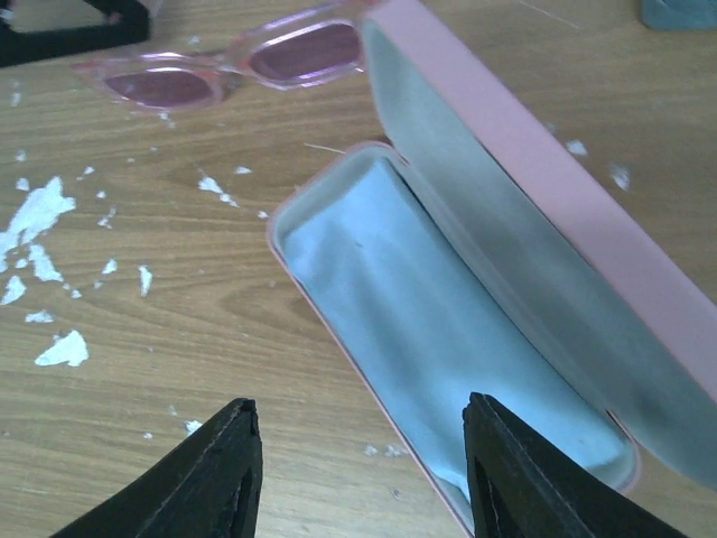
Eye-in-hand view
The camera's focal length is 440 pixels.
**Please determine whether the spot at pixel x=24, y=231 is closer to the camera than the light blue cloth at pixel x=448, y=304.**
No.

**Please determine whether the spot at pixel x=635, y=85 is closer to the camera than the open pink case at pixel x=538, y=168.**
No.

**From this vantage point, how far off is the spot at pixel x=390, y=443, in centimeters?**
Around 18.2 centimeters.

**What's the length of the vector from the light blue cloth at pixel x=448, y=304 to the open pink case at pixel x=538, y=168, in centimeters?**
Just about 8.2 centimeters.

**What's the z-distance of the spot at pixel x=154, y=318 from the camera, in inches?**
Looks like 8.6 inches.

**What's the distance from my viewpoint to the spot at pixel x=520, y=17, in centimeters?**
The depth is 19.5 centimeters.

